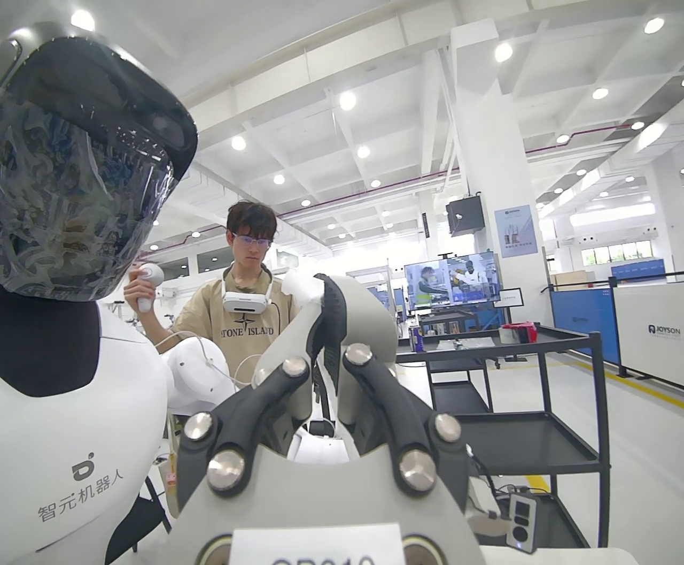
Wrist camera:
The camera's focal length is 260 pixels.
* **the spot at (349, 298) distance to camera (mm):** 104
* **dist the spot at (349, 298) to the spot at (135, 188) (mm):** 249
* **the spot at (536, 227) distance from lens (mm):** 2946
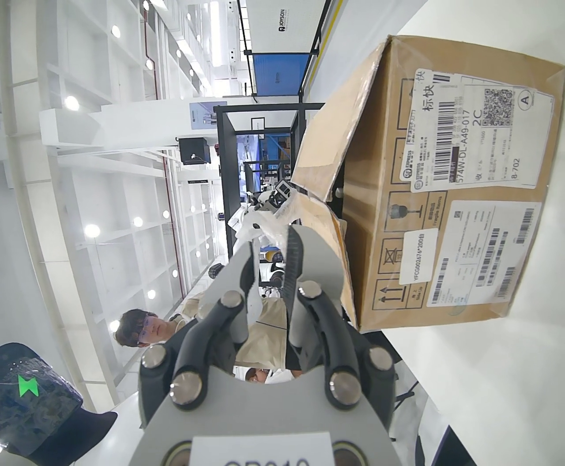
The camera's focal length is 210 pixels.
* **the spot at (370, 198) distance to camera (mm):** 176
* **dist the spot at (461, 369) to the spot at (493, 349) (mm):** 65
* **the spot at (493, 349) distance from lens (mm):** 220
